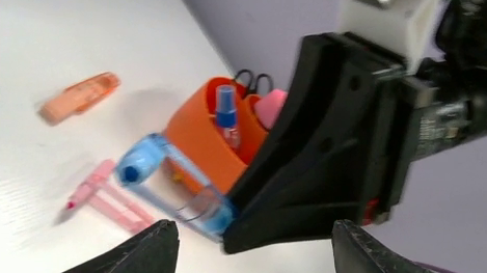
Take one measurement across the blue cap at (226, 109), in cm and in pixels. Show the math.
Physical size ≈ 4.3 cm
Edges: (226, 85), (226, 127)
Size in pixels = 127 - 85 = 42 px
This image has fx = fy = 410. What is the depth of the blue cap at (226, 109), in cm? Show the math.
Depth = focal length · physical size / size in pixels = 410 · 4.3 / 42 = 42.0 cm
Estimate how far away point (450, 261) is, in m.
0.743
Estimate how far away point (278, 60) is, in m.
0.767
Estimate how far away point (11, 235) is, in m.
0.312
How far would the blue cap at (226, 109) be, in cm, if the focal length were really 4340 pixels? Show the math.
Depth = focal length · physical size / size in pixels = 4340 · 4.3 / 42 = 444.3 cm
